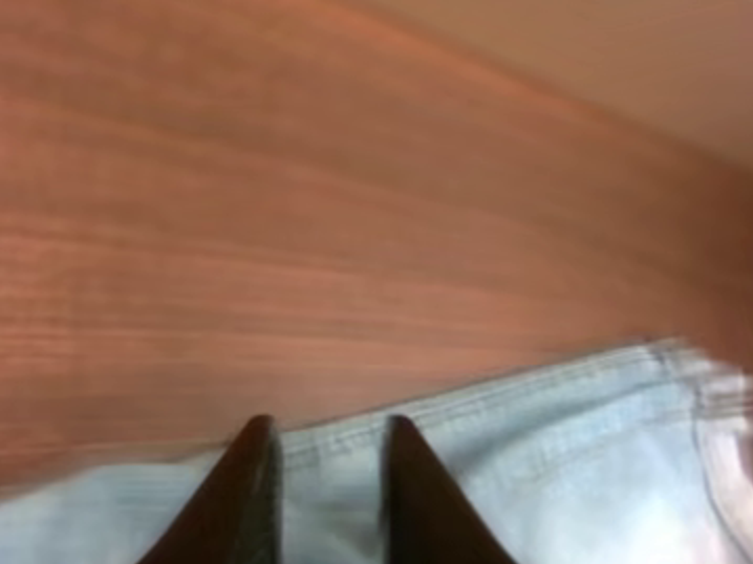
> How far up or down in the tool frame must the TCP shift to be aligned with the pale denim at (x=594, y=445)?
Move the gripper 6.6 in down.
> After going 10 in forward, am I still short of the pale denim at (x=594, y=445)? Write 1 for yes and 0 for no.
0
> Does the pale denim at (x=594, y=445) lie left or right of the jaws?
Right, judging by the image.
